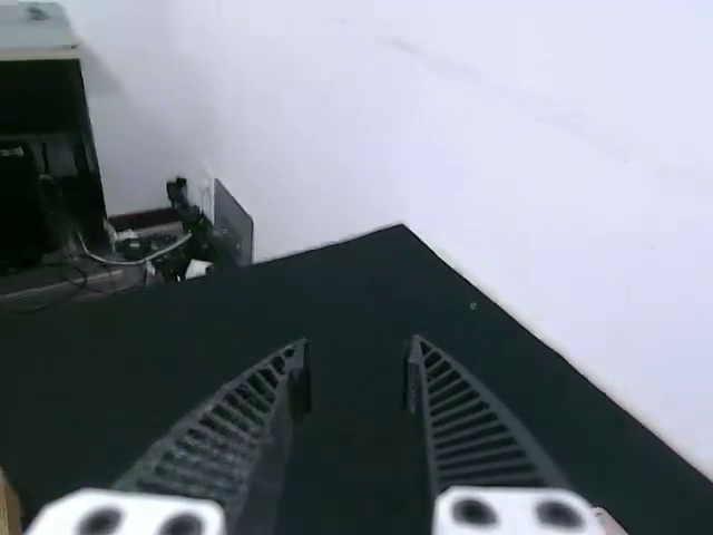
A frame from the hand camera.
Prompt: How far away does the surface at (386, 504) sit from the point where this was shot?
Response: 384 mm

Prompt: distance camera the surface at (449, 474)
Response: 87 mm

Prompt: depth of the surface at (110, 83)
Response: 1443 mm

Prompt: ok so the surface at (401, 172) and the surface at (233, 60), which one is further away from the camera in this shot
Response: The surface at (233, 60)

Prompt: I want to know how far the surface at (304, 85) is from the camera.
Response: 790 mm

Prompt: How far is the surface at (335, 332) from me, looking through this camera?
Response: 522 mm

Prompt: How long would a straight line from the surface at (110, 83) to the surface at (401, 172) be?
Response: 1152 mm

